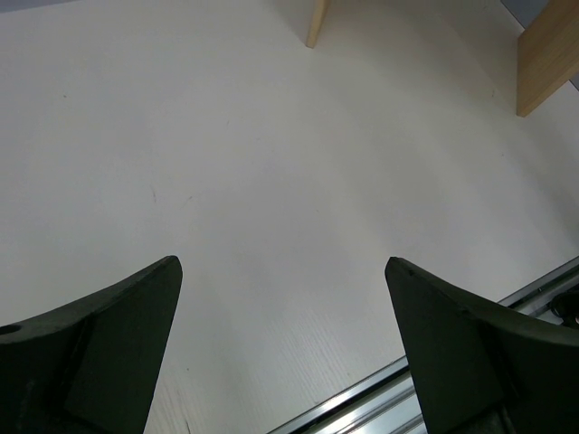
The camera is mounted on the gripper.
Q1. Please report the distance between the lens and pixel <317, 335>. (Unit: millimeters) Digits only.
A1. 426

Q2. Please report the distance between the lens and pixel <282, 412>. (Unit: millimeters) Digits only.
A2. 391

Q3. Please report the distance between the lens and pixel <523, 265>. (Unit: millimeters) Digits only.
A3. 498

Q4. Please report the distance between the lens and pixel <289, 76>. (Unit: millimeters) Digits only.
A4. 569

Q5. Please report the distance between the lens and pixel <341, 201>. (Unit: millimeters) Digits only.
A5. 497

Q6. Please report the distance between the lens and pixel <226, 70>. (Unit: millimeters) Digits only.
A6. 558

